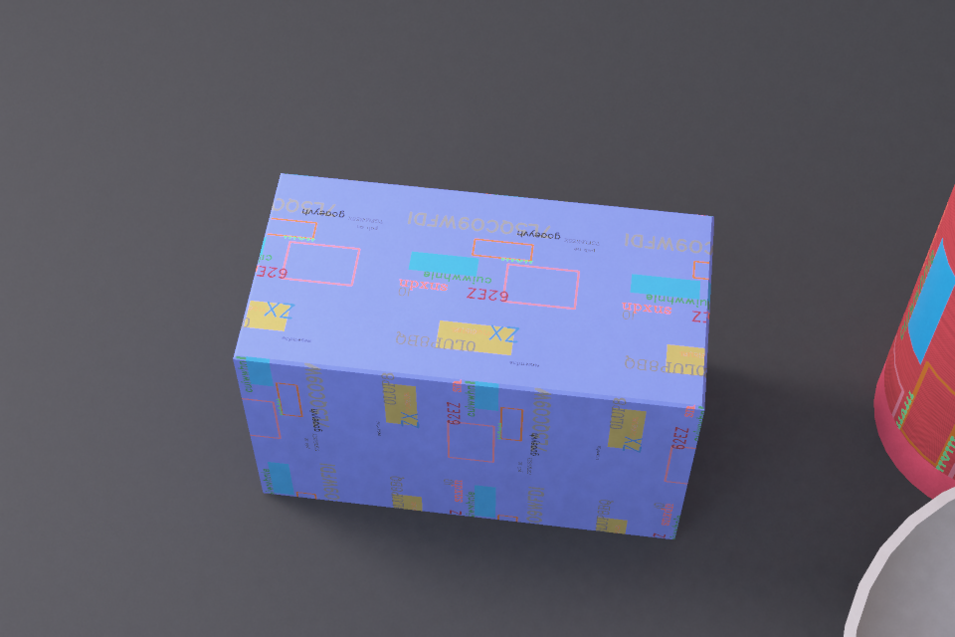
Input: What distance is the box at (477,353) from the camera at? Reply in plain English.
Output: Along the camera's viewing axis, the box at (477,353) is 40.5 cm out.
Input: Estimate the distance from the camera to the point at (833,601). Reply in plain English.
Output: Seen from the camera, the point at (833,601) lies at a depth of 44.5 cm.
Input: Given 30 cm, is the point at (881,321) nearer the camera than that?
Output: no
